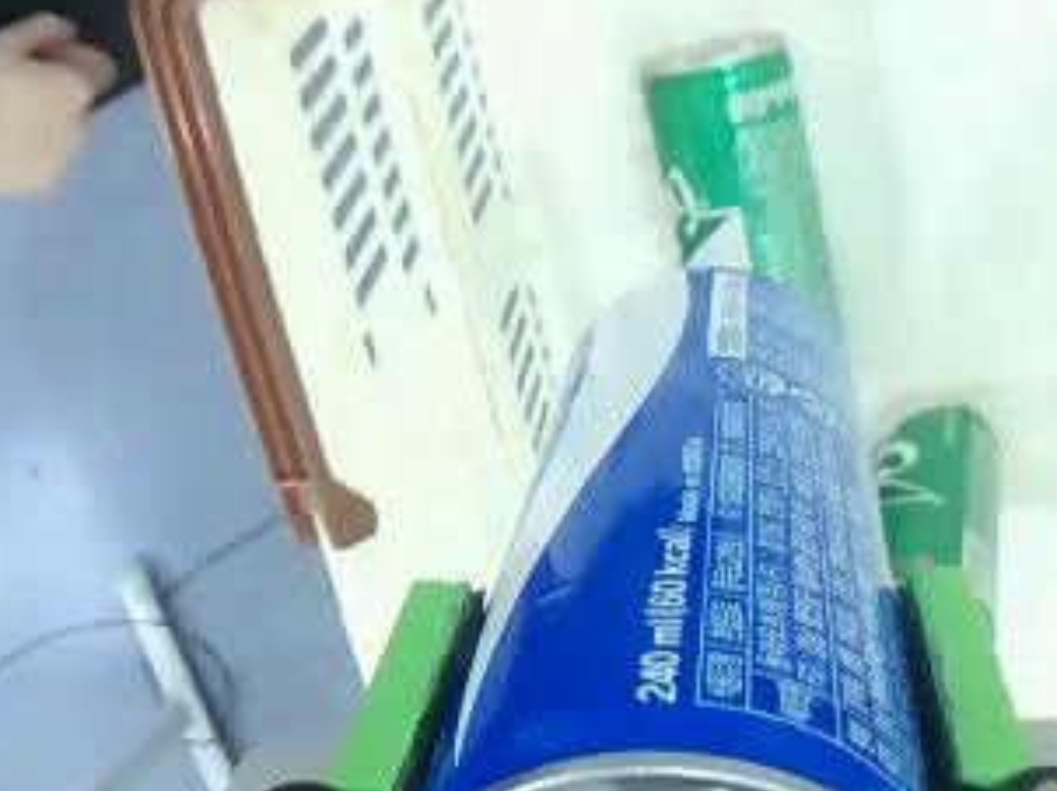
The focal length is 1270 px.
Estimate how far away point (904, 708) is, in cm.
11.4
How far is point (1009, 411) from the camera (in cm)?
45.3
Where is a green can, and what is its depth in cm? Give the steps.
Position in the image: (726, 96)
Endpoints: (671, 195), (812, 168)
Span in the image = sqrt((812 - 671)**2 + (195 - 168)**2) = 144 px
Actual span ~ 4.7 cm
Depth = focal length * actual span / span in the image = 1270 * 4.7 / 144 = 41.5 cm
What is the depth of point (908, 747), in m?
0.107
